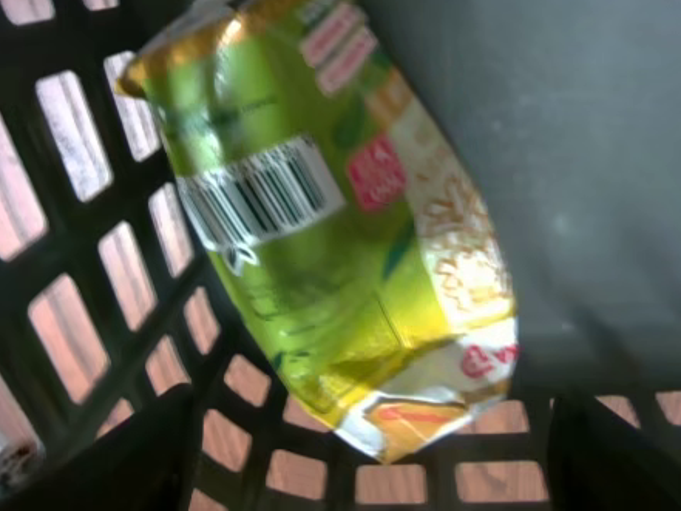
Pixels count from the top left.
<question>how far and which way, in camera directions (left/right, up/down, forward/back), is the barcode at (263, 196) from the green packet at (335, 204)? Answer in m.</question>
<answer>left: 0.014 meters, up: 0.001 meters, back: 0.007 meters</answer>
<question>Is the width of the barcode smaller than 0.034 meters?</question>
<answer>yes</answer>
